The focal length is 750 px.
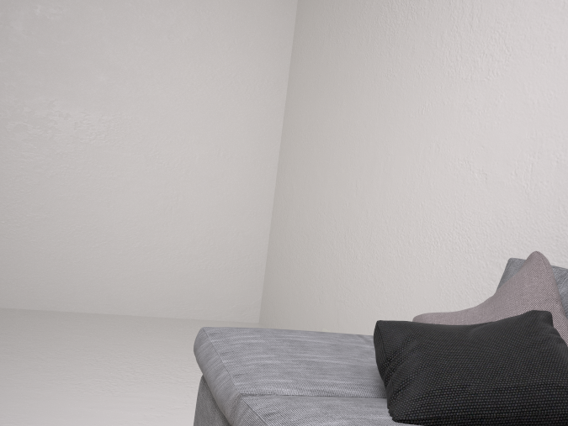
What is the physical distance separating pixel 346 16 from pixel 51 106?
1959 millimetres

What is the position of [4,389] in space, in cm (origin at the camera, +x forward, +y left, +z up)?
(298, 108, -69)

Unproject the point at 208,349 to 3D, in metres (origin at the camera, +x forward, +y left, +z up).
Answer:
(1.79, 0.18, -0.33)

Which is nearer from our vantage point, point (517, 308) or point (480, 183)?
point (517, 308)

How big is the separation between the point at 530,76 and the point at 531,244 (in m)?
0.61

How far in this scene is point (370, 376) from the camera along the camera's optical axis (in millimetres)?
1689

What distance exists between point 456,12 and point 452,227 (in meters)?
0.94

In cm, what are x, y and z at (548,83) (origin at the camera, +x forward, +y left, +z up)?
(250, -90, 44)

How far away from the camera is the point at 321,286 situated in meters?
4.28

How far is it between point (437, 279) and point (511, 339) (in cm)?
158

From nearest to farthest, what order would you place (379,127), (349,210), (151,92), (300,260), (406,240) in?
(406,240) < (379,127) < (349,210) < (300,260) < (151,92)

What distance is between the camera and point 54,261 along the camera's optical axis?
4904 mm

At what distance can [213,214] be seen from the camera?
17.1 feet

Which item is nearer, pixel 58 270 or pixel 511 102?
pixel 511 102

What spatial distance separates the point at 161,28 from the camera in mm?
5050

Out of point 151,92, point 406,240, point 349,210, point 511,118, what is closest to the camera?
point 511,118

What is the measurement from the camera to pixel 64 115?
4886 mm

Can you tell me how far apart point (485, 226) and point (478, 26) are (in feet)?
2.74

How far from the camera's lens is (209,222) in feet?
17.1

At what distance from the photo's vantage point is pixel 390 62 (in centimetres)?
372

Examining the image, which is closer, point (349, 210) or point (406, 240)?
point (406, 240)

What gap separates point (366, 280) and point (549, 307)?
204cm

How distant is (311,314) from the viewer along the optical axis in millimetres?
4370
